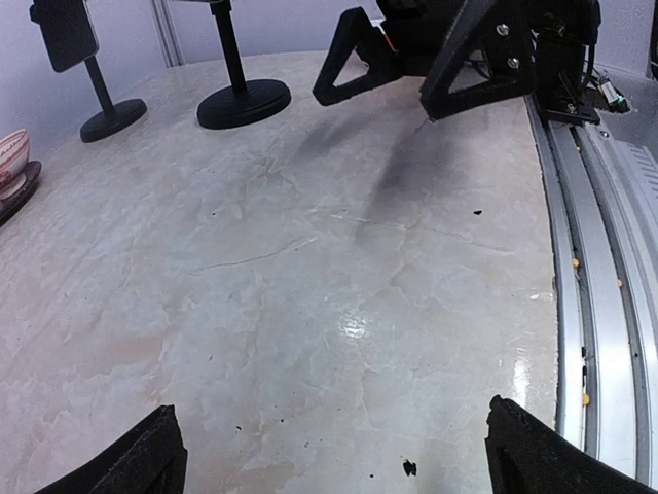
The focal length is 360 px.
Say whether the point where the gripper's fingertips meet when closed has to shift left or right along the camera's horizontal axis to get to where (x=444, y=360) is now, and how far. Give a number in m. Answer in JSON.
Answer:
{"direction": "right", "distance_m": 0.050}

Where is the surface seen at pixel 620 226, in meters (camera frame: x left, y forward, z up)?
(-0.196, 0.191, 0.014)

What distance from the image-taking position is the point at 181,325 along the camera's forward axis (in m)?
0.182

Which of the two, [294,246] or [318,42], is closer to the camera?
[294,246]

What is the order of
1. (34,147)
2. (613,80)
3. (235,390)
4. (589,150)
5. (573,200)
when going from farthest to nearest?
(34,147) → (613,80) → (589,150) → (573,200) → (235,390)

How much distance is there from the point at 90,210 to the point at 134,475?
0.297 meters

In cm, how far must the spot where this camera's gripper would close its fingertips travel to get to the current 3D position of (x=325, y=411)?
5.0

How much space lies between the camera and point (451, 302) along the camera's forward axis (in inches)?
6.82

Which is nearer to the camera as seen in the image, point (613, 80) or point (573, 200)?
point (573, 200)

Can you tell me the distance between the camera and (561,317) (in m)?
0.156

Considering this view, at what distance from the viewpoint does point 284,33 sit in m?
0.639

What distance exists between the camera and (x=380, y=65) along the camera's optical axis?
24.6cm

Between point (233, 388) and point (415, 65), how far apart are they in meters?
0.243

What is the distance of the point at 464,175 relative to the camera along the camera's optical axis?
0.818 feet

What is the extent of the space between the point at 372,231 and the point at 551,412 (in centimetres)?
14.1

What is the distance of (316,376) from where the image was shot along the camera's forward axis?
0.506 ft

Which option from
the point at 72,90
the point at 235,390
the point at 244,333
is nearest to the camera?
the point at 235,390

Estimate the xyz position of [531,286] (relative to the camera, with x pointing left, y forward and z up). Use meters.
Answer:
(-0.106, 0.172, -0.021)

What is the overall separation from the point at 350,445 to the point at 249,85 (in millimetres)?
403

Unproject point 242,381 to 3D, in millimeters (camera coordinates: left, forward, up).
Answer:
(40, 155, -61)

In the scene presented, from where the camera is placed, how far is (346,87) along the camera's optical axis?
23.9 centimetres

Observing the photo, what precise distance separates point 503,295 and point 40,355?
0.277 m

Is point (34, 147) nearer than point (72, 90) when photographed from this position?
Yes

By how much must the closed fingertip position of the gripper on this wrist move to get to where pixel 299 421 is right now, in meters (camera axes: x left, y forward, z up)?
(0.014, 0.045, -0.022)

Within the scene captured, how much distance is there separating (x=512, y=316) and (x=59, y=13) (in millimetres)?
563

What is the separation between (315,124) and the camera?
33.7 centimetres

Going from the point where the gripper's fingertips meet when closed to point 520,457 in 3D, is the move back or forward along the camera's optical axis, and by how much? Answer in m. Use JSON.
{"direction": "back", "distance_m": 0.022}
